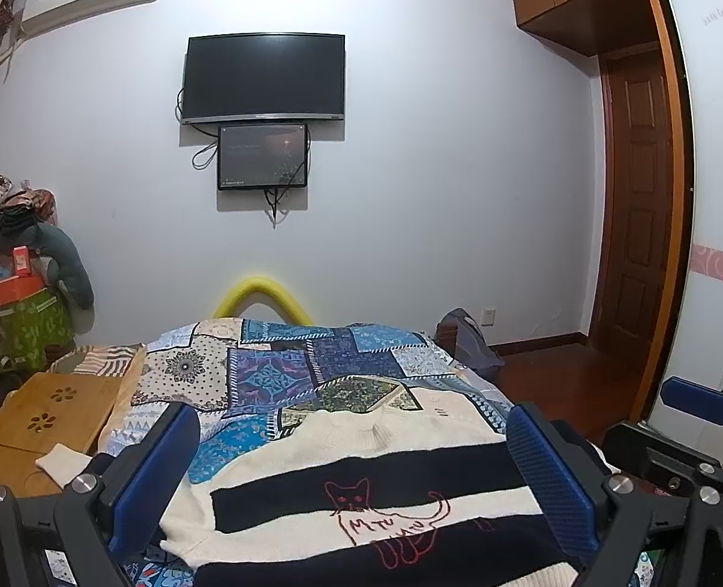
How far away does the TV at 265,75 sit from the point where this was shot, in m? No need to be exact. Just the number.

1.4

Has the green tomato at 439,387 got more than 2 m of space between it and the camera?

no green tomato in this image

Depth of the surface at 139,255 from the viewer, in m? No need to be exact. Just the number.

1.5

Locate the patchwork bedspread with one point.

291,370

